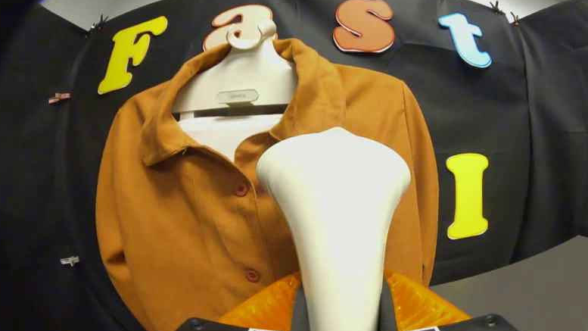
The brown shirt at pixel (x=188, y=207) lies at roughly 9.0 inches from the camera.
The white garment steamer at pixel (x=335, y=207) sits 4.6 inches from the camera.
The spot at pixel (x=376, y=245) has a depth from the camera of 4.3 inches.
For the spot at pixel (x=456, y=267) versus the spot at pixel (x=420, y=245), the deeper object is the spot at pixel (x=456, y=267).
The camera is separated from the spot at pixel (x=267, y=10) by 25.7 inches.
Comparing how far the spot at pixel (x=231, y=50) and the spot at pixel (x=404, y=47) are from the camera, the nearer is the spot at pixel (x=231, y=50).
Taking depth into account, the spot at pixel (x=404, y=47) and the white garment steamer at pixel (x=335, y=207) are 29.5 inches apart.
